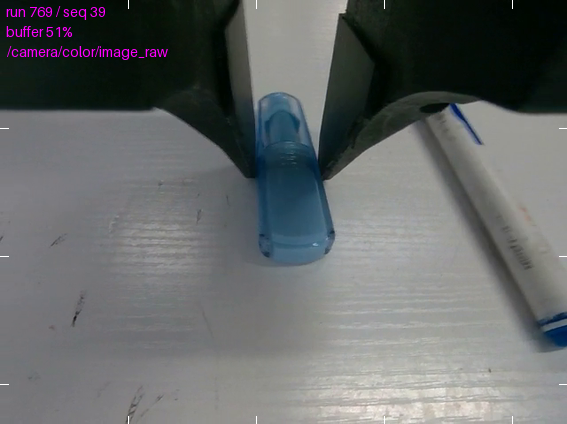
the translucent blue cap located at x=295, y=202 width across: 0.025 meters
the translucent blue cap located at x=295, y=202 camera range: 0.125 meters
